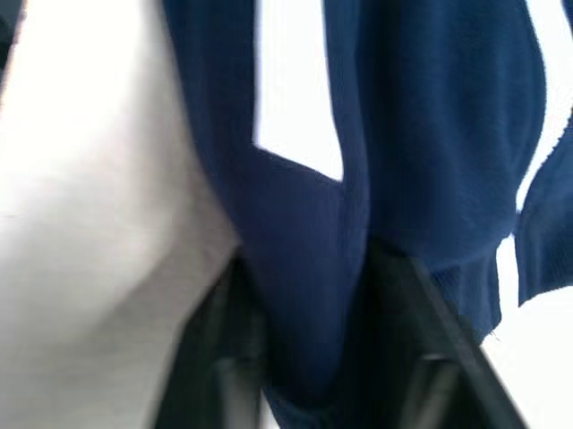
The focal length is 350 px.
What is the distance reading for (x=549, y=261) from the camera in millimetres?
127

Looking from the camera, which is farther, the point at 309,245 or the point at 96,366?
the point at 96,366

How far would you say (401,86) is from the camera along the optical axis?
80 mm

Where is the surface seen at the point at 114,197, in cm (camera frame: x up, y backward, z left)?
(0.4, -8.1, 3.8)

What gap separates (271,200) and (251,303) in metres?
0.02

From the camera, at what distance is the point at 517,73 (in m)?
0.09

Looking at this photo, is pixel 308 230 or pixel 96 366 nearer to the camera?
pixel 308 230

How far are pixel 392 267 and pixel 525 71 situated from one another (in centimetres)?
6.8

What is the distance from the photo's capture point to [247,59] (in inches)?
2.46

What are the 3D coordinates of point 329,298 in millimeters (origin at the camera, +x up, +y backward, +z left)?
(-16, -66, -9)

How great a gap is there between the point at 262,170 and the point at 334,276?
0.078 ft

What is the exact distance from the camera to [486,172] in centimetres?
8.5

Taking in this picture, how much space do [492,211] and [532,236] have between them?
0.05 m

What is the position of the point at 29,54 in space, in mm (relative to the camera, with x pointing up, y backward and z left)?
(32, -70, 51)

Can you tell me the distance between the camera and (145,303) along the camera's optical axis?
0.281 ft

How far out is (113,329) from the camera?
83 mm

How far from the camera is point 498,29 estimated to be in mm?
85

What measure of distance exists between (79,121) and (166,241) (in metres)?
0.03

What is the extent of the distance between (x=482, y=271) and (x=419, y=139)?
50mm

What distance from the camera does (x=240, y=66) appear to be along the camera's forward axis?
0.06 m
